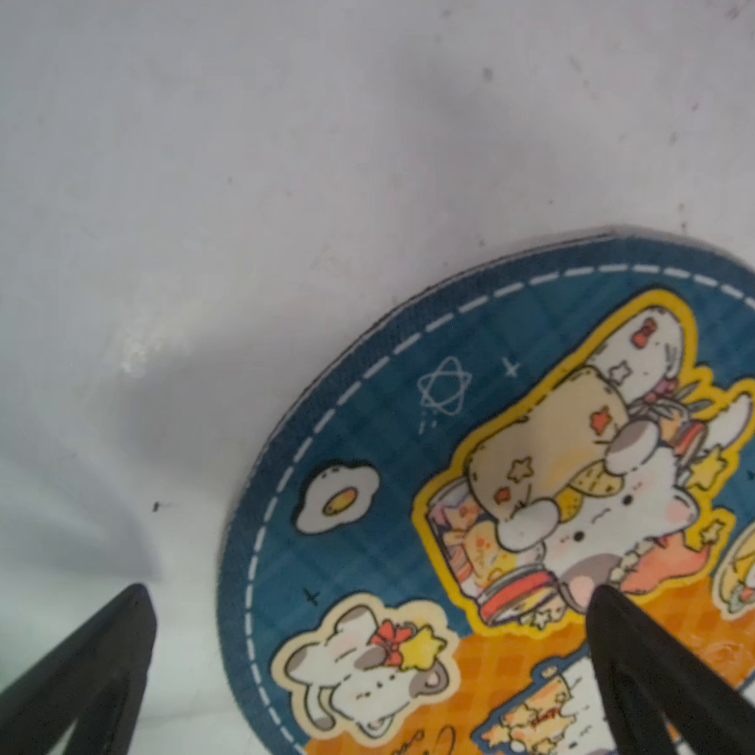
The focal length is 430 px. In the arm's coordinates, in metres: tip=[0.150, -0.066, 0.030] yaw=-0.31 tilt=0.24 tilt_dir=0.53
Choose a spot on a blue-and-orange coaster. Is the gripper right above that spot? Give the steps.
Blue-and-orange coaster: pixel (536, 454)
Where the gripper would land: (372, 572)
Error right in the picture ≈ 0.040 m
Error up in the picture ≈ 0.027 m
Picture right, in the arm's axes = (cos(yaw), sin(yaw)) = (cos(-0.31), sin(-0.31)) = (0.952, -0.305)
Picture up, in the arm's axes = (-sin(yaw), cos(yaw)) = (0.305, 0.952)
Move = error right × picture right + error up × picture up = 0.040 × (0.952, -0.305) + 0.027 × (0.305, 0.952) = (0.046, 0.014) m
New position = tip + move = (0.150, -0.066) + (0.046, 0.014) = (0.196, -0.052) m
Length of the move = √(0.046² + 0.014²) = 0.048 m
Lined up (within 0.02 m)? 0.048 ≥ 0.02, so no
